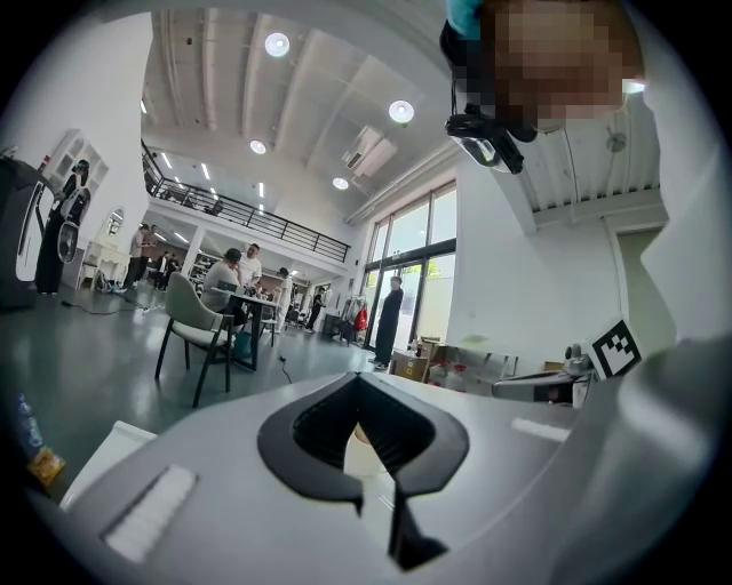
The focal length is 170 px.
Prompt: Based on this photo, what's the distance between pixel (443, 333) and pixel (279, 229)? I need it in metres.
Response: 6.08 meters

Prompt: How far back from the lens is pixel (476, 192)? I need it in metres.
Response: 2.74 meters

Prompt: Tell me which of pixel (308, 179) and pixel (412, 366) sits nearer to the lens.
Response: pixel (412, 366)

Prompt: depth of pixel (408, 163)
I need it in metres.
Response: 4.43 meters

